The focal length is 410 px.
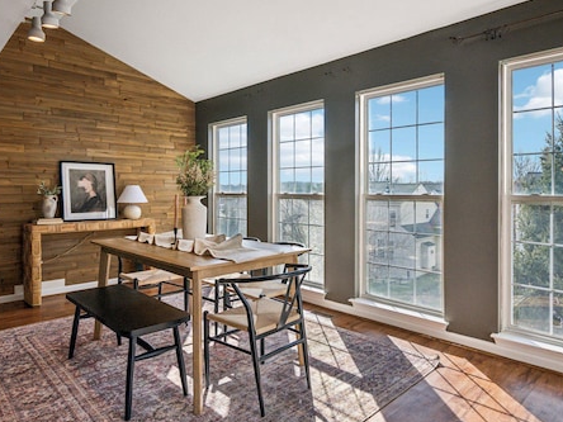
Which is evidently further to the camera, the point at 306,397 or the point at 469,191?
the point at 469,191

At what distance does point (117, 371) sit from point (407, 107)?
3.20 m

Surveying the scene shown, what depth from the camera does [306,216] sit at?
4693 millimetres

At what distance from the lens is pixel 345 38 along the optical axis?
379 centimetres

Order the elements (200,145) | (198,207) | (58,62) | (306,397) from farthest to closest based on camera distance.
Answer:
(200,145), (58,62), (198,207), (306,397)

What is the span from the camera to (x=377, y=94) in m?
3.91

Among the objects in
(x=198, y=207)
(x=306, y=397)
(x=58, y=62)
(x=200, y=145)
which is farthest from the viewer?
(x=200, y=145)

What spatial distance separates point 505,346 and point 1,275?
5048 millimetres

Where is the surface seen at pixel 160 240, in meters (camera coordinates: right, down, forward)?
(-0.91, 0.21, 3.07)

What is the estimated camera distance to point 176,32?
172 inches

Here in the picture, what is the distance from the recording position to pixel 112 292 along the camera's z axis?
3.06 meters

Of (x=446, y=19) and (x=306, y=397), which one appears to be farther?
(x=446, y=19)

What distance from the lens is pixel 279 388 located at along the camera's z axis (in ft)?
8.57

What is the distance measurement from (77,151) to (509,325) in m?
4.98

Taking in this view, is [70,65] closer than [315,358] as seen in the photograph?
No

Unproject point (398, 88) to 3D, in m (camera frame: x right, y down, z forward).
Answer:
(1.10, -1.15, 3.72)

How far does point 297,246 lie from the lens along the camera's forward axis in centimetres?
313

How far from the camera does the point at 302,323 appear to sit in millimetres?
2591

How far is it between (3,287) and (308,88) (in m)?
4.08

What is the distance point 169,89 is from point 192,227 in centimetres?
353

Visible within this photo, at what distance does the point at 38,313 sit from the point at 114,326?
243 centimetres

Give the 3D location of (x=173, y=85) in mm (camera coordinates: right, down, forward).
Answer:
(-1550, -1804, 5745)

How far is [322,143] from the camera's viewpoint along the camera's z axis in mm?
4424
